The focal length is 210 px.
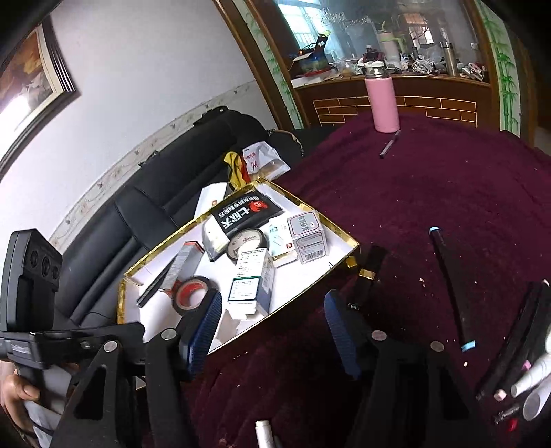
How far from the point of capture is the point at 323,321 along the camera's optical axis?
0.643ft

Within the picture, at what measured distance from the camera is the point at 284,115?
4.736ft

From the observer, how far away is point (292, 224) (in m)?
0.23

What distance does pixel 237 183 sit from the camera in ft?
3.76

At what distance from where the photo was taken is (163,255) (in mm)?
330

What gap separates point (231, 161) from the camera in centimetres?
112.0

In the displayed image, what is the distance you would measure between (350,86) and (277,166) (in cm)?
62.3

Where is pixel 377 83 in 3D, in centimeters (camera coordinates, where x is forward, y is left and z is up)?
(33.5, -23.4, 34.3)

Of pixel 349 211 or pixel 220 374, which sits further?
pixel 349 211

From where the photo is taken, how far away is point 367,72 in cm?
33.6

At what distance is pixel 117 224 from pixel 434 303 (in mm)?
1149

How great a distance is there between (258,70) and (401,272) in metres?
1.58

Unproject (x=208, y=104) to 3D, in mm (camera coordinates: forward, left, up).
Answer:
(1241, 455, 947)

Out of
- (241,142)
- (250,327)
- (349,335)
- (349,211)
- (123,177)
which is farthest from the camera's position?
(241,142)

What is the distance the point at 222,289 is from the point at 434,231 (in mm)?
276

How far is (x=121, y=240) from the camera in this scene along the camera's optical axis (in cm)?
84.7

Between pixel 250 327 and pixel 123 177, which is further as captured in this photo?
pixel 123 177

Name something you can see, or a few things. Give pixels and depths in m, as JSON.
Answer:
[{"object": "pink bottle", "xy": [382, 103], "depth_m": 0.366}, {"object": "small square box", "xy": [306, 237], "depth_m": 0.219}, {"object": "maroon counter", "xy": [447, 192], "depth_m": 0.233}, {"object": "small pen", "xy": [389, 144], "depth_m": 0.366}]
